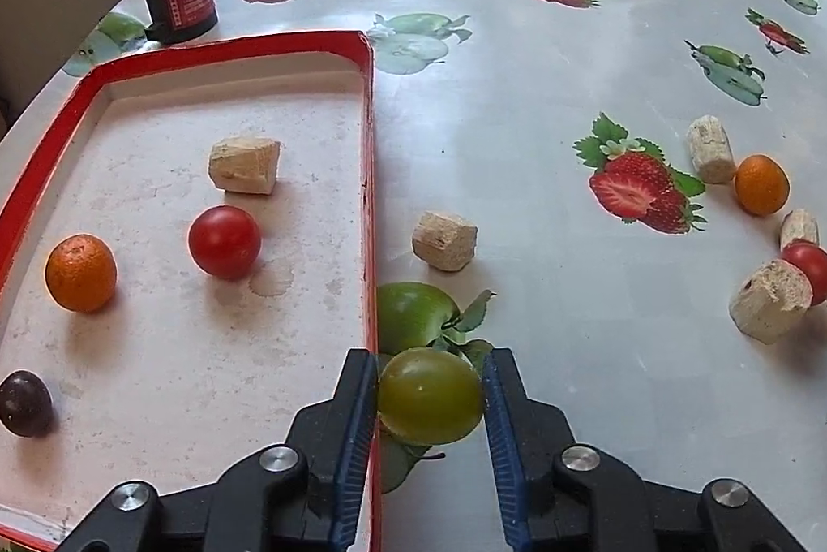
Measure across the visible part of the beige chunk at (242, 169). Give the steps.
Physical size ≈ 2.8 cm
Edge pixels: (240, 194), (246, 135)
Size in the image = √((246 - 240)² + (194 - 135)²) = 59 px
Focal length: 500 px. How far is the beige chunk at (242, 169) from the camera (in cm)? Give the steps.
Depth = focal length × physical size / size in the image = 500 × 2.8 / 59 = 23.7 cm
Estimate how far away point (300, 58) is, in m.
0.306
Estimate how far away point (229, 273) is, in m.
0.201
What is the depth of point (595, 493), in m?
0.069
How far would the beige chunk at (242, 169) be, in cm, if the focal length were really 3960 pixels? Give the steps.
Depth = focal length × physical size / size in the image = 3960 × 2.8 / 59 = 187.9 cm
